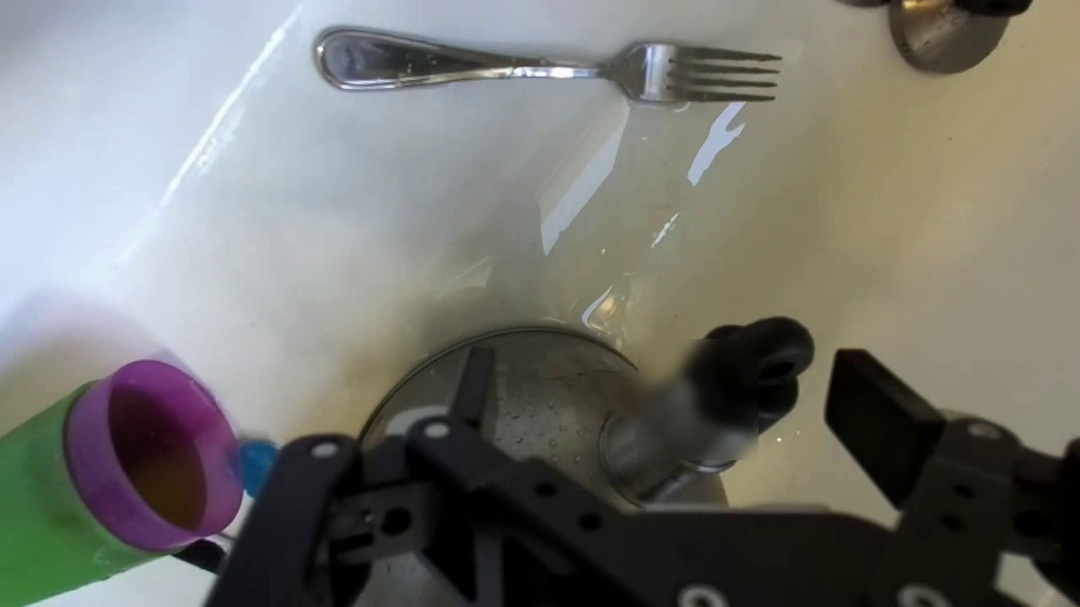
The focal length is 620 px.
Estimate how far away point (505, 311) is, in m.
0.325
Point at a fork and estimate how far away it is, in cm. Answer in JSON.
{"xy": [369, 60], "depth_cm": 26.0}
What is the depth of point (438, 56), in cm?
26.9
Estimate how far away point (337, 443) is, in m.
0.108
